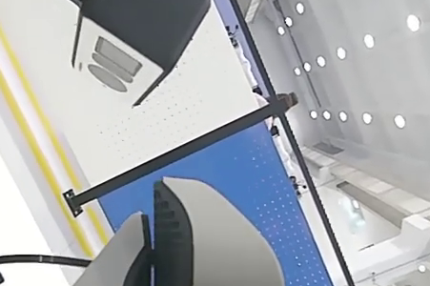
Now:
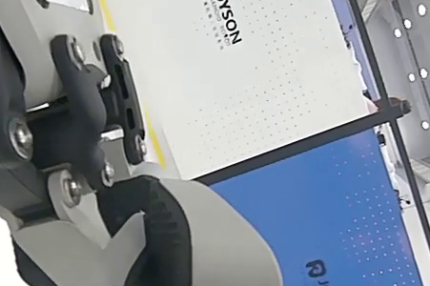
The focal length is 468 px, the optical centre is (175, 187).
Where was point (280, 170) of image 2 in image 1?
[185, 168]
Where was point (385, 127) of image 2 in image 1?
[276, 119]
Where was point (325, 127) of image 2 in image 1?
[222, 122]
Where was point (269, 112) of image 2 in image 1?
[168, 113]
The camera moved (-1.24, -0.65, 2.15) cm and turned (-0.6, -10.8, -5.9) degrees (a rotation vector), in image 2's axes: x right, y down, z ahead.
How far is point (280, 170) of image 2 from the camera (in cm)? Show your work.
Match in image 1: (185, 168)
Lens distortion: small
Corrected for the turn = (185, 168) rotated by (0.6, 10.8, 5.9) degrees = (277, 168)
Parallax in x = 277 − 280 = -3 px, too small to triangulate
Depth ≈ 187.1 cm
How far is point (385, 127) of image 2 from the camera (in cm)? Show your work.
Match in image 1: (276, 119)
Lens distortion: small
Corrected for the turn = (276, 119) rotated by (0.6, 10.8, 5.9) degrees = (381, 126)
Parallax in x = 381 − 385 = -4 px, too small to triangulate
Depth ≈ 177.9 cm
